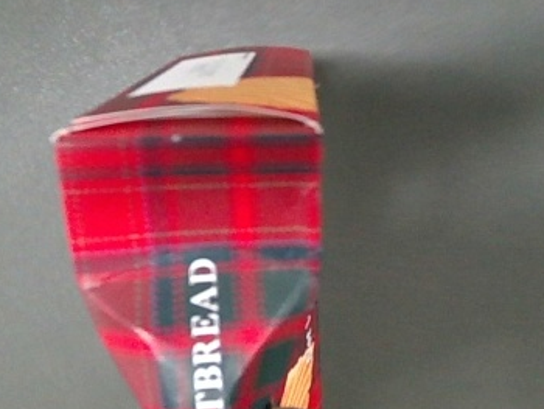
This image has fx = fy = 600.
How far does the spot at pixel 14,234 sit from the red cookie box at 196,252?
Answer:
Approximately 18.2 cm.
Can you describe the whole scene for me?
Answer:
A tartan box with white lettering lies on a plain grey surface, running out of the bottom of the view. Its side looks creased and dented, and there is a pale label on its end. The picture is a bit blurry, and the rest of the surface in view is empty, with a soft shadow to the right.
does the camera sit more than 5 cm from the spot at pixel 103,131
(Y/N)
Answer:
Y.
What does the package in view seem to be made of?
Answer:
It seems to be made of thin printed cardboard.
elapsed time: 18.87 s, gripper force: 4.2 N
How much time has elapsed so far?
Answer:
The elapsed time is 18.87 s.
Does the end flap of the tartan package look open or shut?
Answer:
The end flap looks shut.
